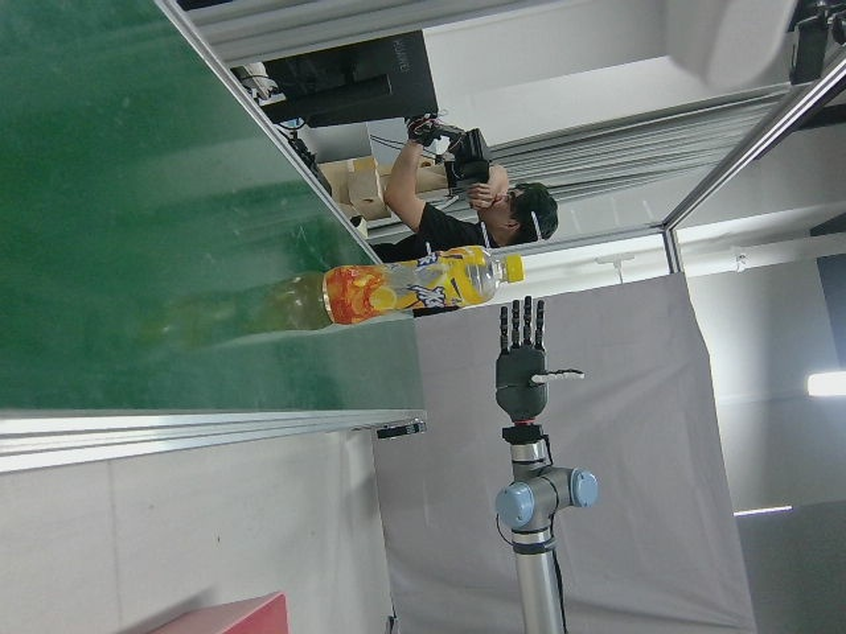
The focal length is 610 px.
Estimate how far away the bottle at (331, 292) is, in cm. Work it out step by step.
Real size ~ 5.9 cm
Edge pixels: (328, 271), (336, 323)
Size in the image = sqrt((336 - 328)**2 + (323 - 271)**2) = 53 px
Distance = focal length * real size / size in the image = 610 * 5.9 / 53 = 67.9 cm
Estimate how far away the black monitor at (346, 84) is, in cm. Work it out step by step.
Real size ~ 31.1 cm
Edge pixels: (284, 95), (429, 71)
Size in the image = sqrt((429 - 284)**2 + (95 - 71)**2) = 147 px
Distance = focal length * real size / size in the image = 610 * 31.1 / 147 = 129.1 cm
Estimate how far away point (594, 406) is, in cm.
164.1
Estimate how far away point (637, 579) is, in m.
1.558
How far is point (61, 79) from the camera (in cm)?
26.4
